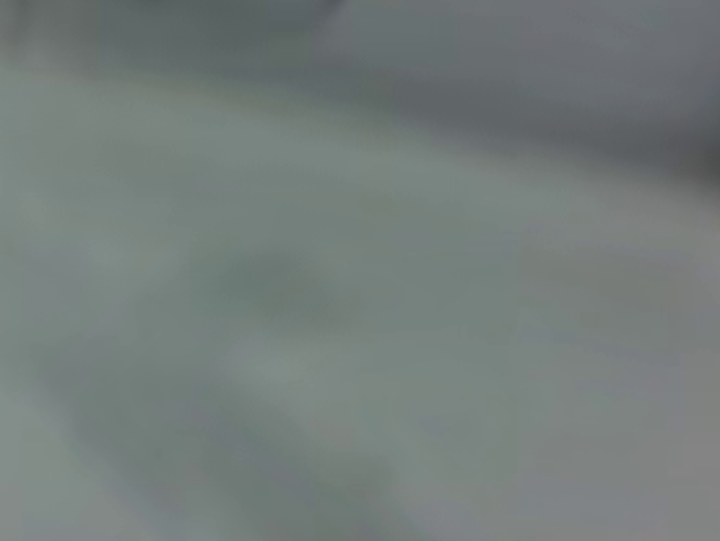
point (x=372, y=360) depth = 53 cm
sensor-to-point (x=344, y=201) distance = 62 cm
deeper of point (x=692, y=534) and point (x=573, y=248) = point (x=573, y=248)
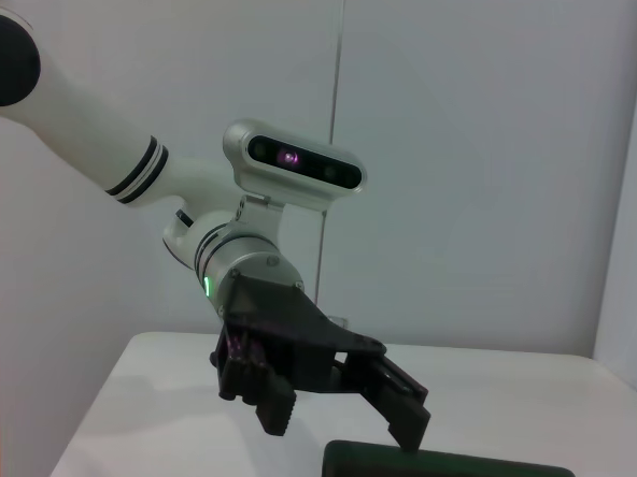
point (x=137, y=99) depth = 75 cm
sensor-to-point (x=301, y=2) distance = 74 cm
deeper of point (x=57, y=242) and point (x=203, y=416) = point (x=57, y=242)
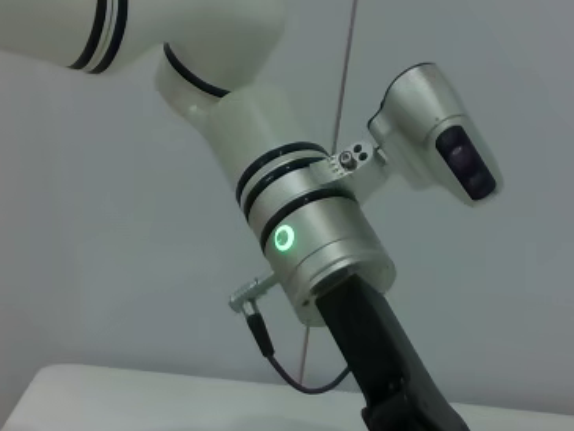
point (x=58, y=416) depth = 70 cm
sensor-to-point (x=406, y=425) distance = 41 cm
